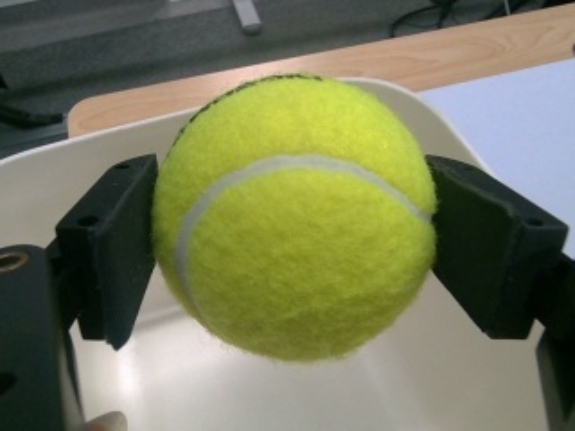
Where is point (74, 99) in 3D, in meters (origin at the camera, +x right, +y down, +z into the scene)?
(-0.718, -0.391, 1.268)

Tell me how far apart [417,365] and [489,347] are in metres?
0.059

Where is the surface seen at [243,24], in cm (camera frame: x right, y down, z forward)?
(-16.5, -71.4, 144.3)

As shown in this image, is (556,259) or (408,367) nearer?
(556,259)

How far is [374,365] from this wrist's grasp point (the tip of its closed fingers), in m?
0.167

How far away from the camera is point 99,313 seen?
0.077 metres

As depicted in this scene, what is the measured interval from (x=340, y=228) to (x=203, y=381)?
0.188 m

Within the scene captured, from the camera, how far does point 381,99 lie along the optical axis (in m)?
0.154

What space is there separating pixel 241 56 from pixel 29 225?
1393 mm

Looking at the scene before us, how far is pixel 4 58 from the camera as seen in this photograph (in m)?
1.339

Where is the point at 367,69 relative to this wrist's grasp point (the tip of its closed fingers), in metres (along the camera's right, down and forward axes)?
(0.084, -0.147, 0.301)

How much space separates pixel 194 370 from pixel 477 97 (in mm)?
331

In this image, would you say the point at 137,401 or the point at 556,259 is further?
the point at 137,401

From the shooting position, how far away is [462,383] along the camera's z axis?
183 millimetres

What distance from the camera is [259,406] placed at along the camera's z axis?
224mm

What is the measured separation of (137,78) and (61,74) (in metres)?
0.270

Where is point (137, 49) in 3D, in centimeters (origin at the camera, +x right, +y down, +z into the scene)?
(-55.3, -61.3, 140.0)

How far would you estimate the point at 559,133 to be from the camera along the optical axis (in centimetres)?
34.6

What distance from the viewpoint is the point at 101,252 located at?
0.238 ft

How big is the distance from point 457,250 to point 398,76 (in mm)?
355

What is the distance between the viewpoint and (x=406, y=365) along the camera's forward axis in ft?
0.729

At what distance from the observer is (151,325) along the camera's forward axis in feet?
0.797

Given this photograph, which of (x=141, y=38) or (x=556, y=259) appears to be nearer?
(x=556, y=259)

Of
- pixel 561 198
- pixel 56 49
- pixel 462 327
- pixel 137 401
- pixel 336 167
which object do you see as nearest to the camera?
pixel 336 167

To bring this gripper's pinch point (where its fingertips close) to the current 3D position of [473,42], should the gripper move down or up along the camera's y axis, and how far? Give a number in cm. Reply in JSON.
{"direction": "up", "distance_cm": 18.8}

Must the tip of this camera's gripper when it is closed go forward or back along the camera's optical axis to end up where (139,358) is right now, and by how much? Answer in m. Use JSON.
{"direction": "forward", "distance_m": 0.125}

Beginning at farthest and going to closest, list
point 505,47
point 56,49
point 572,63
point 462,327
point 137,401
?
point 56,49 > point 505,47 > point 572,63 > point 137,401 > point 462,327
